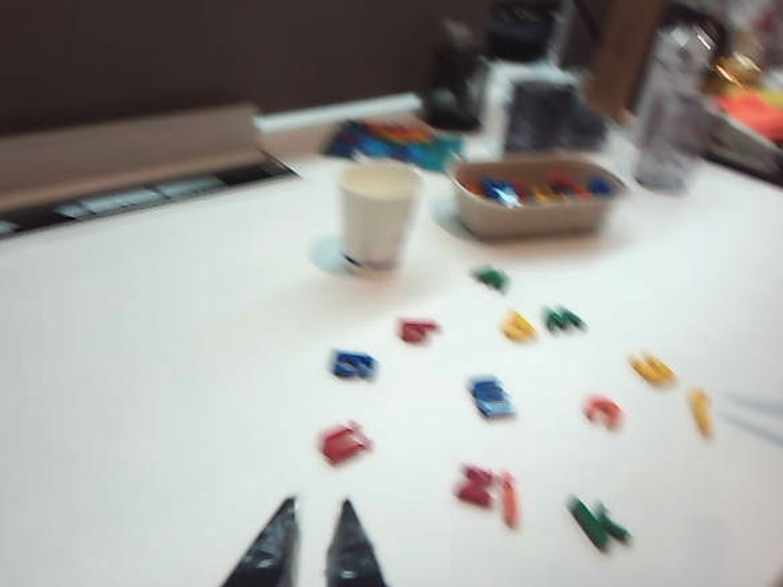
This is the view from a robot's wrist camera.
Determine how far the end effector tips are from the paper cup @ (369, 237). [centimetres]
Answer:
42.1 centimetres
